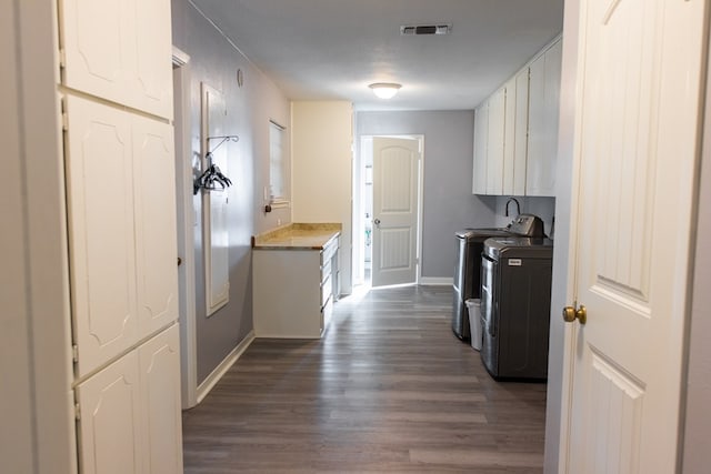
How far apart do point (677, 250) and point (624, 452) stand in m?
0.58

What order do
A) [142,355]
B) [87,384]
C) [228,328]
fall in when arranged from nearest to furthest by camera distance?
1. [87,384]
2. [142,355]
3. [228,328]

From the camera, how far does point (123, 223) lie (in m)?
1.47

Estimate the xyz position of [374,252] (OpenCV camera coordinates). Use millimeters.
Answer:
(264, 211, 6688)

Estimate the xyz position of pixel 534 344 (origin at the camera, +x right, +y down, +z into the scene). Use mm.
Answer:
(1250, 751, 3432)

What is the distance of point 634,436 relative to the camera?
123cm

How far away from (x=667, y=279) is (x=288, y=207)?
500 centimetres

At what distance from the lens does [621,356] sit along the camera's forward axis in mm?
1294

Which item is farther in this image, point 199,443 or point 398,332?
point 398,332

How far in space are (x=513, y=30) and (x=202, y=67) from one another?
6.72ft

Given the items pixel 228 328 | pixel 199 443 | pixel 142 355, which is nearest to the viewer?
pixel 142 355

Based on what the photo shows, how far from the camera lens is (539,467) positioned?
239 centimetres

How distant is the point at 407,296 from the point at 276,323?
7.34ft

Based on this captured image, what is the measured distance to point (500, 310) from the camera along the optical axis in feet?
11.3

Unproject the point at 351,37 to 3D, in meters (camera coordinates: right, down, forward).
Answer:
(-0.03, -1.40, 3.44)

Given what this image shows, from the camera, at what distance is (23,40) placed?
117 centimetres

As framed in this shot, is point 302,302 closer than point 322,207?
Yes

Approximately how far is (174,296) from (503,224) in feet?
15.7

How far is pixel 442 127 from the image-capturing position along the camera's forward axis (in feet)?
22.1

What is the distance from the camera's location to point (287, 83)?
16.3 feet

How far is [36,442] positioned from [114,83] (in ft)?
3.22

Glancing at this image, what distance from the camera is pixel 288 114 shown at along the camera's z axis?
5836 millimetres
